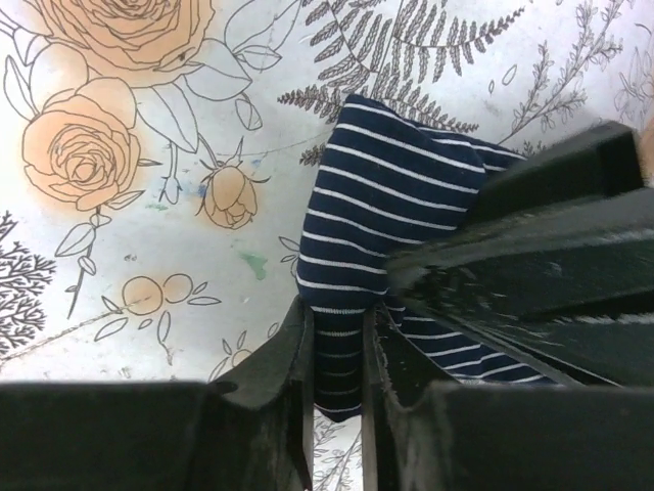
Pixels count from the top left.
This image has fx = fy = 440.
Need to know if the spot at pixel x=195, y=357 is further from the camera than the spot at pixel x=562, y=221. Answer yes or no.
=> Yes
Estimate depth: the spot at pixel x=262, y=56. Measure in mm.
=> I'd say 125 mm.
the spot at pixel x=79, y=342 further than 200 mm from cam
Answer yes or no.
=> No
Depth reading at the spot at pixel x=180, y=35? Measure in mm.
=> It's roughly 115 mm from the lens.
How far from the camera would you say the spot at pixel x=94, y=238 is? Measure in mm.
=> The spot at pixel x=94, y=238 sits about 122 mm away.
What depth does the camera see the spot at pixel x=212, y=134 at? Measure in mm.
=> That's 126 mm.
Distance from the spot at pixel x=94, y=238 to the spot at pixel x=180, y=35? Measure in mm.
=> Somewhere around 59 mm.
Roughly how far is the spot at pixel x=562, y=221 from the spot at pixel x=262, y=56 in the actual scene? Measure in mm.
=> Just about 90 mm.
